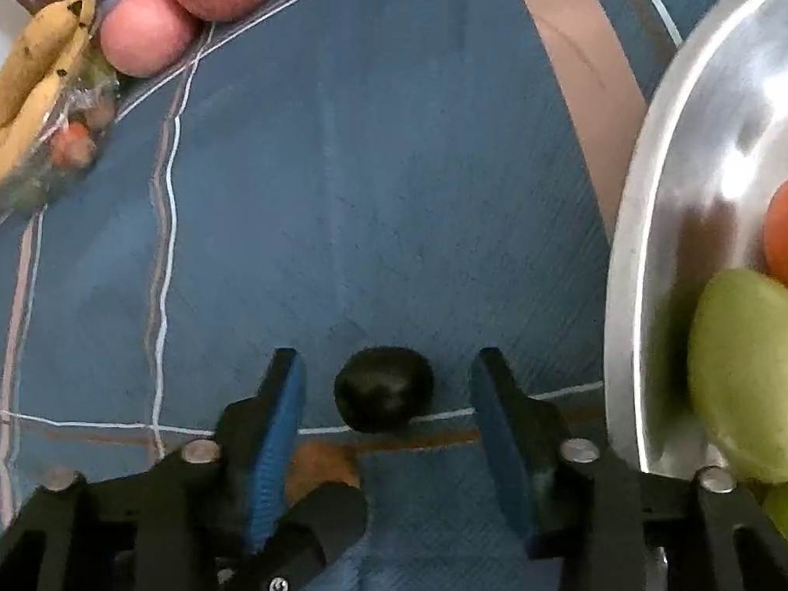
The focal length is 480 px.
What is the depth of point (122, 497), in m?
0.07
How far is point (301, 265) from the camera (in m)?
0.18
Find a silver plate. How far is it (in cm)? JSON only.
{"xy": [774, 48], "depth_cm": 9.9}
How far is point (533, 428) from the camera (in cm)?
8.1
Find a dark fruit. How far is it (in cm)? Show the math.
Location: (383, 386)
Edges: (334, 390), (433, 390)
Apparent size = 433 - 334 = 99 px
Actual size ≈ 2.8 cm
Depth = focal length × actual size / apparent size = 480 × 2.8 / 99 = 13.6 cm
